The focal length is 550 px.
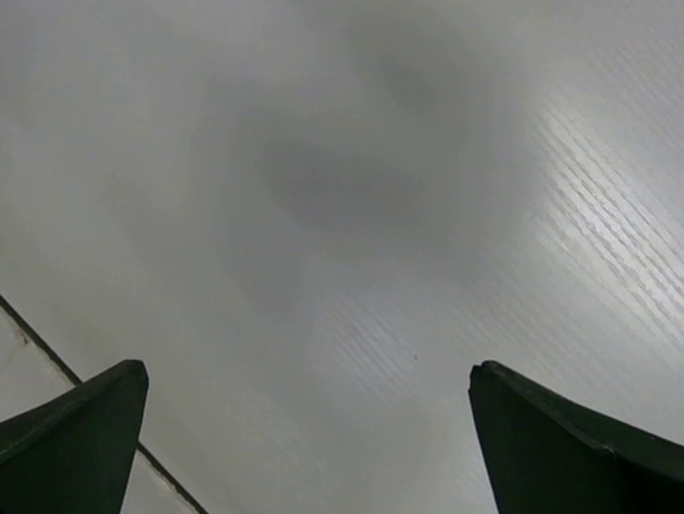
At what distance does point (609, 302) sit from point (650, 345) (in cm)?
3.0

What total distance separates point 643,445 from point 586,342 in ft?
0.707

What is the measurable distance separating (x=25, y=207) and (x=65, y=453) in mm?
315

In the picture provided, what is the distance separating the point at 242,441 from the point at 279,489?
0.137 ft

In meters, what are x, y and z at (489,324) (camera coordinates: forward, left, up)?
(0.297, -0.079, -0.037)

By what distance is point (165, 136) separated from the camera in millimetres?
320

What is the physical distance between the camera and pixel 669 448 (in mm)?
84

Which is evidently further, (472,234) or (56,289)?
(56,289)

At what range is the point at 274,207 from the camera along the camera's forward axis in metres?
0.313

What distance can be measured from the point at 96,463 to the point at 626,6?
0.273 meters

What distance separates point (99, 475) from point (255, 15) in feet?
0.821

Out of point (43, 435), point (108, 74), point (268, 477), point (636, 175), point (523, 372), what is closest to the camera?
point (43, 435)

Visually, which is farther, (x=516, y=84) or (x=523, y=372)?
(x=523, y=372)

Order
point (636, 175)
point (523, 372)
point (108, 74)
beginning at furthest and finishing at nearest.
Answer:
1. point (108, 74)
2. point (523, 372)
3. point (636, 175)

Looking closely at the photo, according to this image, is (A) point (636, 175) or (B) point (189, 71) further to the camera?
(B) point (189, 71)

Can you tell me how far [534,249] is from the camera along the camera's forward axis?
283mm

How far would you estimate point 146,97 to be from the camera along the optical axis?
0.317 metres

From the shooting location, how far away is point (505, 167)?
278 millimetres

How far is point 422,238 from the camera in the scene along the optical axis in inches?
11.63

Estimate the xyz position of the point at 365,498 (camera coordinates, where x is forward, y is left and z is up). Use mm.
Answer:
(341, -15, -154)

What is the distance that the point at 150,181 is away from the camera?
12.93 inches

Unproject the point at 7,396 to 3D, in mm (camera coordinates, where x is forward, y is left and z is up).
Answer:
(394, 254, -106)

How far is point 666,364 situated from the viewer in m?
0.279
